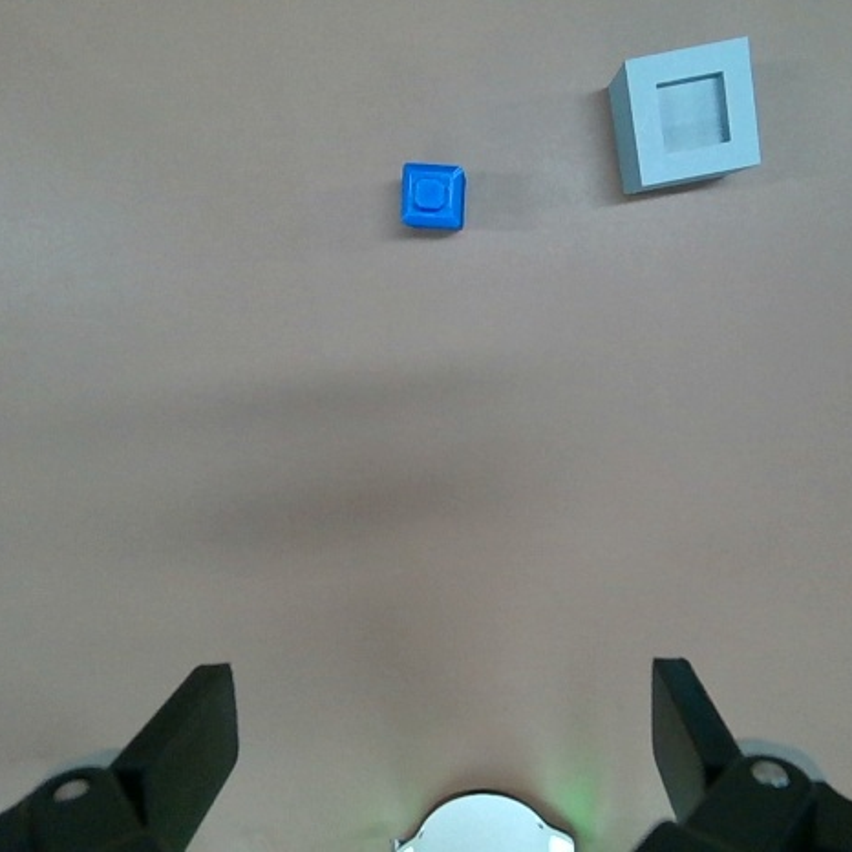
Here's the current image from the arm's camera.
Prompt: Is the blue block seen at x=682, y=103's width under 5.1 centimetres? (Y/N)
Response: N.

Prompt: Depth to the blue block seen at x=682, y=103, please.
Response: 0.521 metres.

